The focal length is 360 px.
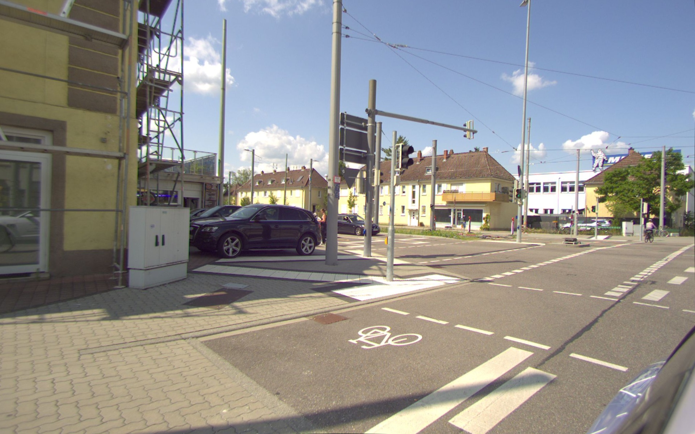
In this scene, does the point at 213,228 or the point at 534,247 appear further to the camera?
the point at 534,247

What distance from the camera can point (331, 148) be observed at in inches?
414

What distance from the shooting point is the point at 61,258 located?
22.3 feet

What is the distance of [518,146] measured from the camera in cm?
2259

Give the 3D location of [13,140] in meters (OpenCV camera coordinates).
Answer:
(-5.96, -1.27, 6.51)

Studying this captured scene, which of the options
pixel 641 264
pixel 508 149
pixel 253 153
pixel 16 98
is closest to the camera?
pixel 16 98

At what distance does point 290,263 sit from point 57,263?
205 inches

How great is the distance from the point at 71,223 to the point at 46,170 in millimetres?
1038

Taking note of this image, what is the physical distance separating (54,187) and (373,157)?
931 cm

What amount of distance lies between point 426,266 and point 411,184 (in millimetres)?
41747

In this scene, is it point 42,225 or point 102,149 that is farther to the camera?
point 102,149

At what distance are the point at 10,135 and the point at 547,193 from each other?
79.6 metres

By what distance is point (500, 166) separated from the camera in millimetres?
47755

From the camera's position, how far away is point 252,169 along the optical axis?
4331 cm

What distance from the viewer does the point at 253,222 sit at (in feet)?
36.0

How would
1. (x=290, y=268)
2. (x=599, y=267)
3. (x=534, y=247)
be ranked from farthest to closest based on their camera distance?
(x=534, y=247) → (x=599, y=267) → (x=290, y=268)

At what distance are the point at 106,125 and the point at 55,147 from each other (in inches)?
64.1

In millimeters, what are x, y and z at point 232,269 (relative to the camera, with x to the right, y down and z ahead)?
(-2670, 1320, 8663)

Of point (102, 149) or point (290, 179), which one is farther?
point (290, 179)

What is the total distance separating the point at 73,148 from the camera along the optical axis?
5.92 m

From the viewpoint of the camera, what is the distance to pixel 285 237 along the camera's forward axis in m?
11.7

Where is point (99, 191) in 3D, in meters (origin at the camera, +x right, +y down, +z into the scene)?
(-4.86, -0.42, 7.17)

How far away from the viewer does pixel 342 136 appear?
12.9m
